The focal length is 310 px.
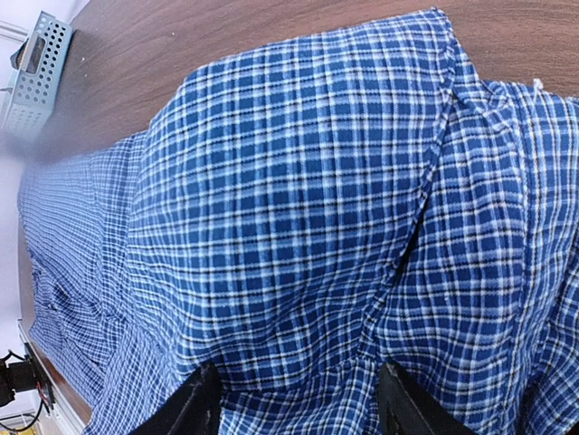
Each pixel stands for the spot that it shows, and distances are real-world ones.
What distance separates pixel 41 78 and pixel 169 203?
52.1 centimetres

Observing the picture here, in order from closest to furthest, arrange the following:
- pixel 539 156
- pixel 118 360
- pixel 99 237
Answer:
pixel 539 156 < pixel 118 360 < pixel 99 237

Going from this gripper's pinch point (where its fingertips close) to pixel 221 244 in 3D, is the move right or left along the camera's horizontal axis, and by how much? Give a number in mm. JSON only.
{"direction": "left", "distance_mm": 22}

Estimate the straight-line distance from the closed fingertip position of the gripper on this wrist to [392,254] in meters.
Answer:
0.05

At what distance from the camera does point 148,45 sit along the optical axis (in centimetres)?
22.6

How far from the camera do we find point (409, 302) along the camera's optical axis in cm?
9.1

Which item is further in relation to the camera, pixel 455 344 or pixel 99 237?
pixel 99 237

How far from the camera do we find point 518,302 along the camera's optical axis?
0.224 feet

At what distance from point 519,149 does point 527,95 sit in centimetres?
1.9

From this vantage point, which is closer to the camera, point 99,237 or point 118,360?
point 118,360

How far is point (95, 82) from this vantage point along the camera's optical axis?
28.7 cm

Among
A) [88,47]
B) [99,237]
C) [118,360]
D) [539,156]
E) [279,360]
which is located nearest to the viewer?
[539,156]

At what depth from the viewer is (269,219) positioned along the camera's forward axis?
8.4 centimetres

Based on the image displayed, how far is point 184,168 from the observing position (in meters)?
0.09

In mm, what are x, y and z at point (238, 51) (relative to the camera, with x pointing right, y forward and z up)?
(-34, 167, 100)

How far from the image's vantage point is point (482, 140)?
0.250ft

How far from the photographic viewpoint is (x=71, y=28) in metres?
0.39

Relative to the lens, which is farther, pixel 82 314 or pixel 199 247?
pixel 82 314

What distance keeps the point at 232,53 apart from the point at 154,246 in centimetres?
13.2

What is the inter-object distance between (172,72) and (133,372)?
0.704ft

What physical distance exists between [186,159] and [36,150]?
580mm

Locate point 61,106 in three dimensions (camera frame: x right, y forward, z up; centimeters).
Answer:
(-35.6, 35.7, 16.8)

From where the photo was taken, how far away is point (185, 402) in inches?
2.61

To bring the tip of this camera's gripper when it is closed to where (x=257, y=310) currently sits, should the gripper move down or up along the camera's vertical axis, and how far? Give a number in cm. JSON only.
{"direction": "up", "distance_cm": 2.7}

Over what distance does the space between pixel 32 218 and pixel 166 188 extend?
44.7 cm

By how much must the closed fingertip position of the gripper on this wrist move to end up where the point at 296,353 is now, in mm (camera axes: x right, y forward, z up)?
(-1, 2, 9)

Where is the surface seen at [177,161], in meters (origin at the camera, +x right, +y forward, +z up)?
(-0.036, 0.089, 0.017)
